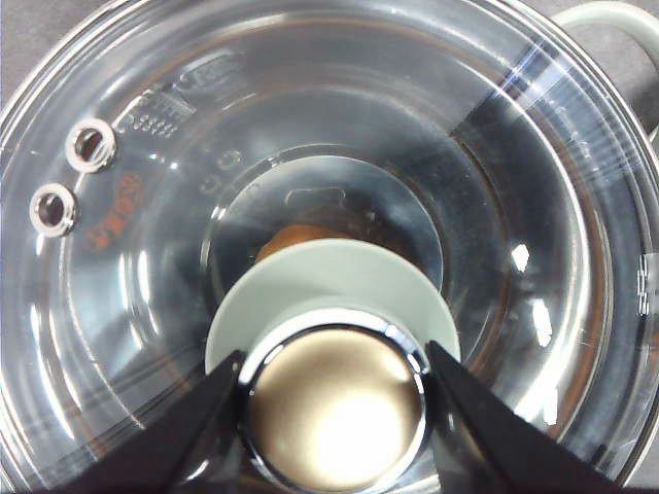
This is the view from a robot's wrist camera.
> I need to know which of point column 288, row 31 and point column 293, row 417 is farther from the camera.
point column 288, row 31
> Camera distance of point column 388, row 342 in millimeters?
103
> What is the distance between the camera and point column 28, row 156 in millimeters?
148
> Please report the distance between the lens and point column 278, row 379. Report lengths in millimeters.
102
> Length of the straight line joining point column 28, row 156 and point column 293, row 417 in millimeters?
119
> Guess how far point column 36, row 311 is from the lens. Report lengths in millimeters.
168
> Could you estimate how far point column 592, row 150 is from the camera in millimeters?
162
